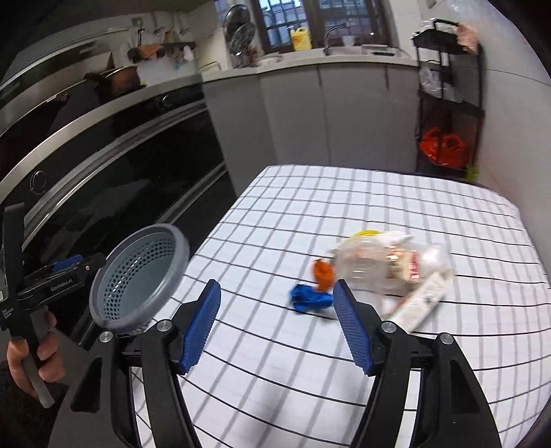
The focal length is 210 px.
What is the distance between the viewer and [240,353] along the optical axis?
0.22 m

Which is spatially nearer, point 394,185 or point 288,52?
point 394,185

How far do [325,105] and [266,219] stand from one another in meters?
0.93

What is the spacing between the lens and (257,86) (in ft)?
3.25

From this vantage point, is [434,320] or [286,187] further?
[286,187]

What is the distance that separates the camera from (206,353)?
0.23 m

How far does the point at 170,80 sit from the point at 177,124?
168 millimetres

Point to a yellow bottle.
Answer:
(300, 38)

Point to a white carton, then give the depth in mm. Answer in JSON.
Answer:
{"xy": [422, 303], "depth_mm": 168}

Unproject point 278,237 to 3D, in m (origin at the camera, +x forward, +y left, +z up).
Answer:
(0.362, -0.003, -0.004)

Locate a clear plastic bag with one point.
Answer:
(385, 261)

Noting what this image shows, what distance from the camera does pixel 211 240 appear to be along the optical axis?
0.39 metres

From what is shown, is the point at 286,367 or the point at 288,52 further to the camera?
the point at 288,52

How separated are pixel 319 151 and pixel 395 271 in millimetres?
1133

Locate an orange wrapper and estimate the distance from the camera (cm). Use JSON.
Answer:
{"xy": [323, 272], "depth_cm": 26.7}

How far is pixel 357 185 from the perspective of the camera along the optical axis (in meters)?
0.43

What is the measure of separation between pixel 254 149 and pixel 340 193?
802 mm

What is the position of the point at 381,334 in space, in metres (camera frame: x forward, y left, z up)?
(0.068, -0.041, -0.038)

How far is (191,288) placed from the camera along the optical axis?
12.17 inches

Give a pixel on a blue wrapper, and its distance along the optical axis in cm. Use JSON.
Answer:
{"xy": [308, 298], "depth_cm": 24.0}

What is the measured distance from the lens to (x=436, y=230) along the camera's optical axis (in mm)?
293

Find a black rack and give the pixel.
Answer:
[447,103]

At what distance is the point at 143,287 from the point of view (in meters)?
0.47
